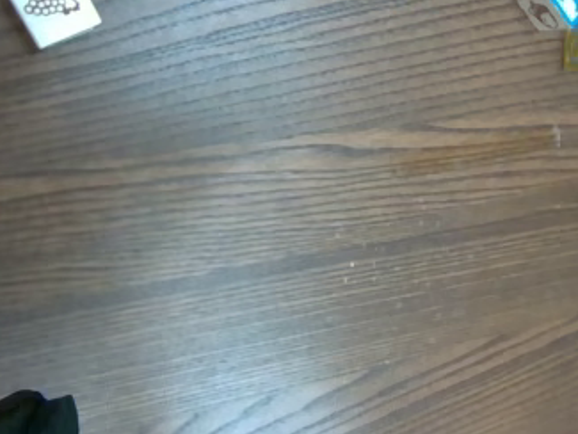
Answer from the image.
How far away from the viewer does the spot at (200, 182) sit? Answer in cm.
That's 32.7 centimeters.
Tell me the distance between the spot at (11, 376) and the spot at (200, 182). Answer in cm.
Estimated: 14.7 centimeters.
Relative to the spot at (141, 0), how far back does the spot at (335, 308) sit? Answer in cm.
7.7 centimeters, approximately.
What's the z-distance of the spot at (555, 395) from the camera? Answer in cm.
The depth is 45.5 centimeters.
